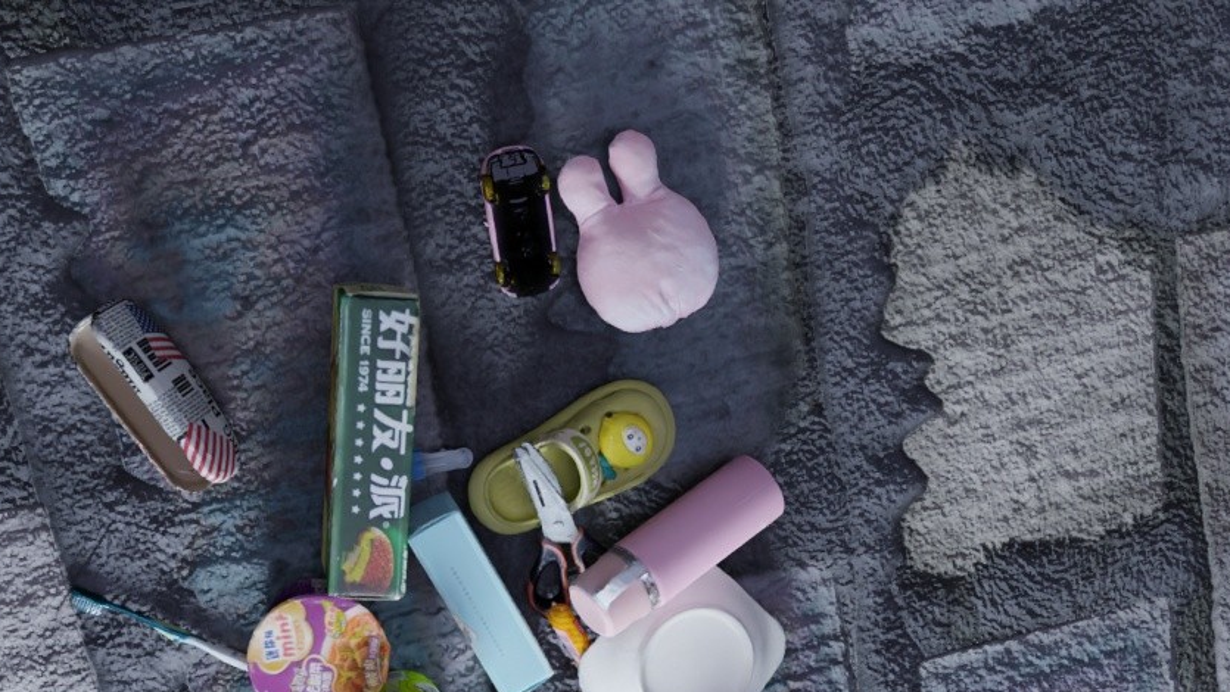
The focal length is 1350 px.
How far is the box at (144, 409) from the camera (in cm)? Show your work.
Edges: (96, 311), (224, 482)
Real span ≈ 16.6 cm
Span in the image = sqrt((224 - 96)^2 + (482 - 311)^2) = 214 px
Depth = focal length * real span / span in the image = 1350 * 16.6 / 214 = 104.7 cm
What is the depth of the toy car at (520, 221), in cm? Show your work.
Edges: (511, 146), (533, 296)
Real span ≈ 12.4 cm
Span in the image = sqrt((533 - 511)^2 + (296 - 146)^2) = 152 px
Depth = focal length * real span / span in the image = 1350 * 12.4 / 152 = 110.1 cm
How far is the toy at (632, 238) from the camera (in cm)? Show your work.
Edges: (579, 155), (670, 325)
Real span ≈ 15.8 cm
Span in the image = sqrt((670 - 579)^2 + (325 - 155)^2) = 193 px
Depth = focal length * real span / span in the image = 1350 * 15.8 / 193 = 110.5 cm
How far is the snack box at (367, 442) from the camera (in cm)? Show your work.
Edges: (379, 284), (365, 600)
Real span ≈ 25.2 cm
Span in the image = sqrt((379 - 365)^2 + (600 - 284)^2) = 316 px
Depth = focal length * real span / span in the image = 1350 * 25.2 / 316 = 107.7 cm
